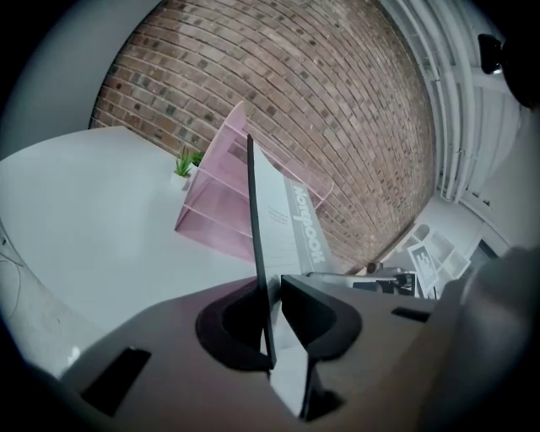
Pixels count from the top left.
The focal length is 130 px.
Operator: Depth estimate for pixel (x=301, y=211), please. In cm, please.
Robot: 16.6 cm.
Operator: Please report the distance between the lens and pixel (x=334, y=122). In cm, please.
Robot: 52.2 cm.
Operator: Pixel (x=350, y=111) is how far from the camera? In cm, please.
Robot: 49.6 cm.
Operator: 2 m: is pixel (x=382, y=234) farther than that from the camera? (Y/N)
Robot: N.
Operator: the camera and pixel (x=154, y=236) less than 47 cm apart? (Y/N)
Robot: Y.
